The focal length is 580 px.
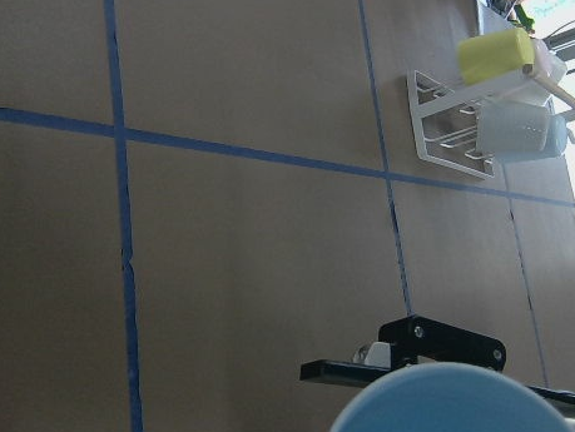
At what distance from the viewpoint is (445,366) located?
0.220 m

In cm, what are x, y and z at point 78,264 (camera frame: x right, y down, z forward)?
(-14.8, 3.4, 41.0)

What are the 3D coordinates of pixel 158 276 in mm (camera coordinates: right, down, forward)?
(-101, 47, 458)

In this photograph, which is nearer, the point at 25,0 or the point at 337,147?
the point at 25,0

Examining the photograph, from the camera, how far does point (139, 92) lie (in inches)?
18.84

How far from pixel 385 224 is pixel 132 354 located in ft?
1.268

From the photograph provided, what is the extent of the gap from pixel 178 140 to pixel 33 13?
0.490 feet

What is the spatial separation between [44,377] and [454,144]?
71.6cm

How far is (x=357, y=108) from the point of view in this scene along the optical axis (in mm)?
729

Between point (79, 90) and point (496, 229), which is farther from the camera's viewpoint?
point (496, 229)

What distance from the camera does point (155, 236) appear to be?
46.4 cm

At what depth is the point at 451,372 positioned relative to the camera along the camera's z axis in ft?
0.723

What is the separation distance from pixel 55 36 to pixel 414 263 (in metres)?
0.507

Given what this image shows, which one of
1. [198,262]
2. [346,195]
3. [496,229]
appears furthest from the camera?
[496,229]

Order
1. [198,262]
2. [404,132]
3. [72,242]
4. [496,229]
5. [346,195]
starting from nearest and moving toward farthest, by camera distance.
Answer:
[72,242] < [198,262] < [346,195] < [404,132] < [496,229]

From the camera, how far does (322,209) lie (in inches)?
25.00

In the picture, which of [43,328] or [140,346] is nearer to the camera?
[43,328]

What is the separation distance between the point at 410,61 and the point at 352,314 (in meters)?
0.423

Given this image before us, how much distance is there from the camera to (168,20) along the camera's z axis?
517 mm

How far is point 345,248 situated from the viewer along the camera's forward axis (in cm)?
65.1

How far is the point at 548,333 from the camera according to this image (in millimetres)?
1053

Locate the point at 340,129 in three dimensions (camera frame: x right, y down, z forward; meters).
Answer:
(0.062, -0.103, 0.690)

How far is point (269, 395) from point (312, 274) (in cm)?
13.2
